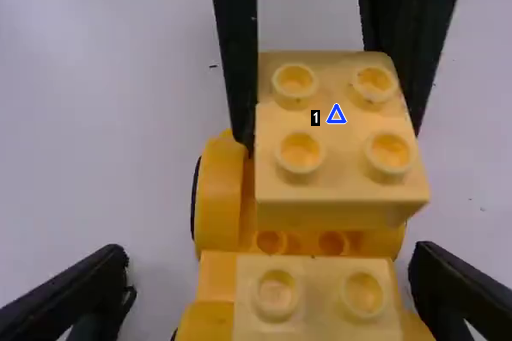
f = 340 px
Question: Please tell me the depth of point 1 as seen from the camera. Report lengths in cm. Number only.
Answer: 7.0

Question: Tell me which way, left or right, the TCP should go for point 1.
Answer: right

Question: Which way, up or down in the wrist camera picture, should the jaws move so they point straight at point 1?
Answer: up

